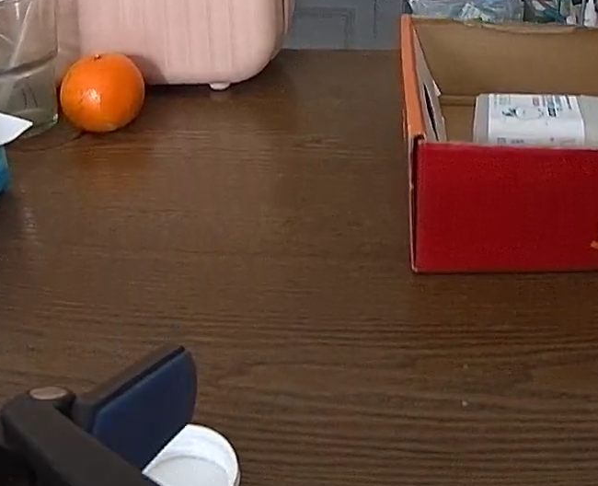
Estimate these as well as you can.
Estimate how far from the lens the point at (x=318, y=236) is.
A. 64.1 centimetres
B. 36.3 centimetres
B.
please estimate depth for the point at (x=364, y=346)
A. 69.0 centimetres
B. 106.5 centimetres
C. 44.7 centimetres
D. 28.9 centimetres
D.
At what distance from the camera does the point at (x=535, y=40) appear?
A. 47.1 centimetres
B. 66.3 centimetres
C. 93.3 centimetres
A.
